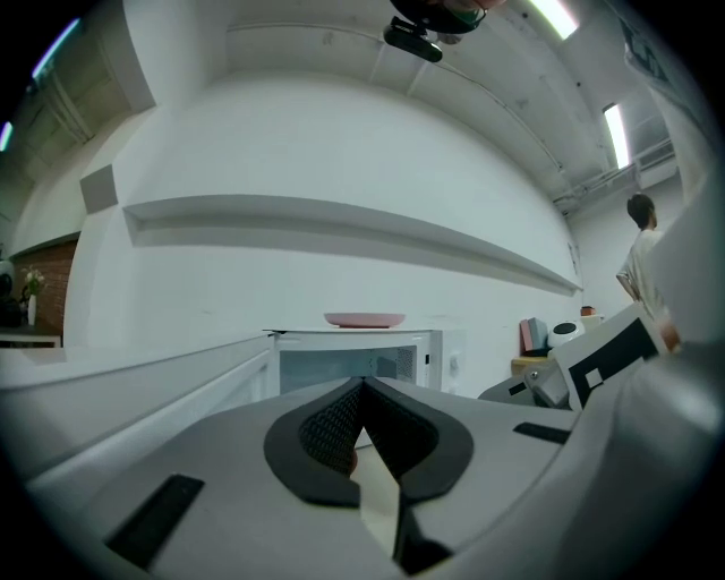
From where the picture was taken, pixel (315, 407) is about 69 mm away.
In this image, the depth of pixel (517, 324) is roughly 1072 mm.
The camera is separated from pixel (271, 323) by 637 mm.
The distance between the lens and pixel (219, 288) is 594 mm.
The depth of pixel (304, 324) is 672 mm.
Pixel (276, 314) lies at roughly 649 mm from the camera.
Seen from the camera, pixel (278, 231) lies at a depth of 700 mm.
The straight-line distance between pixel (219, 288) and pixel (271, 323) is 275 mm.
